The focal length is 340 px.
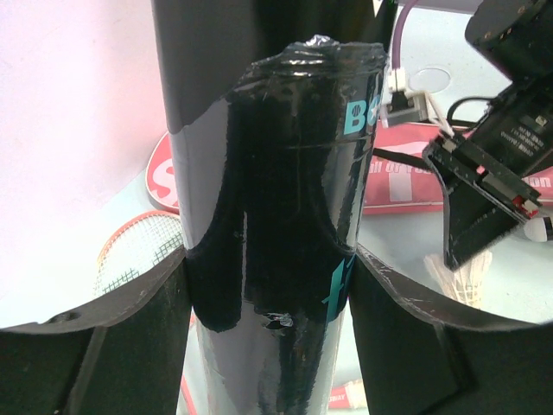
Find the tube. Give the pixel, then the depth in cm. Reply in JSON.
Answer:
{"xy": [285, 216], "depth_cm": 9.5}

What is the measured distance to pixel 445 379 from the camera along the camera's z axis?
0.226 feet

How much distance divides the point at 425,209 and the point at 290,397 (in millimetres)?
353

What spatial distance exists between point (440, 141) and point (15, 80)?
0.546 meters

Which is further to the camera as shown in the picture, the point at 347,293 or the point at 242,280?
the point at 347,293

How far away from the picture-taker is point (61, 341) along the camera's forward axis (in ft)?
0.191

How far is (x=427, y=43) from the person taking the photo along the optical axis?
61.0cm

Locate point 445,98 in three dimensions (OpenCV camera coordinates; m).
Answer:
(0.262, -0.175, 0.529)

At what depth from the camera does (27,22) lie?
44.4 cm

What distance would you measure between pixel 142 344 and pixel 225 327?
0.036 metres

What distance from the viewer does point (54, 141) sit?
1.735 ft

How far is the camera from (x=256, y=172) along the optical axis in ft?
0.291

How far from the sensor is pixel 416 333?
82 millimetres

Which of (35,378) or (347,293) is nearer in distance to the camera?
(35,378)

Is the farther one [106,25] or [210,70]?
[106,25]

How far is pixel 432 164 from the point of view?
0.963 feet

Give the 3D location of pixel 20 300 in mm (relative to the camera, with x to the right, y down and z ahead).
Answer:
(-434, 151, 560)

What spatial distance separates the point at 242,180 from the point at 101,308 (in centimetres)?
4.9
